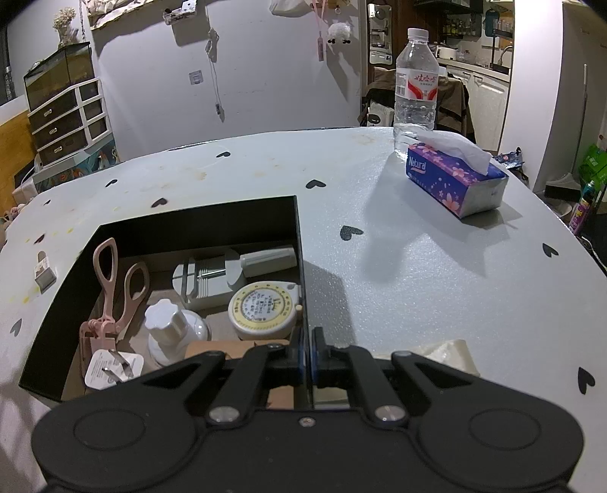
distance from camera to the spot at (82,185)?
A) 85.3 centimeters
B) 49.6 centimeters
C) 146.4 centimeters
D) 251.5 centimeters
B
Could you estimate how far the spot at (446,43) is from the camera?
A) 213.9 centimeters
B) 566.4 centimeters
C) 348.1 centimeters
D) 921.7 centimeters
A
Give an estimate of the distance between the spot at (446,43) and the spot at (251,83).
A) 867.9 centimeters
B) 486.8 centimeters
C) 273.0 centimeters
D) 153.1 centimeters
C
What distance separates the spot at (366,80) from the camera?
A) 205.5 centimeters
B) 95.1 centimeters
C) 444.4 centimeters
B
What depth does the camera see the spot at (495,85) at?
A) 15.7 centimeters
B) 31.6 centimeters
C) 63.9 centimeters
D) 129.0 centimeters
D
